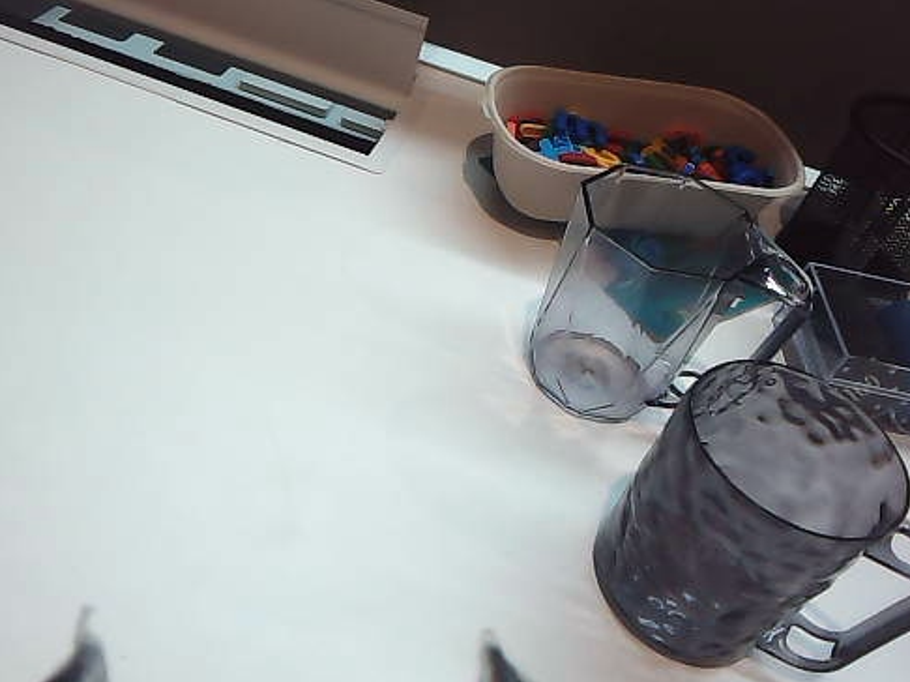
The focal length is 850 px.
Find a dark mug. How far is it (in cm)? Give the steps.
Location: (770, 480)
Opposite edges: (613, 609), (895, 453)
Size in the image = sqrt((895 - 613)**2 + (609 - 453)**2) = 322 px
Actual size ~ 11.8 cm
Depth = focal length * actual size / size in the image = 850 * 11.8 / 322 = 31.1 cm
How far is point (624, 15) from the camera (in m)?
0.558
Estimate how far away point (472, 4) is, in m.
0.590
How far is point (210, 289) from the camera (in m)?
0.436
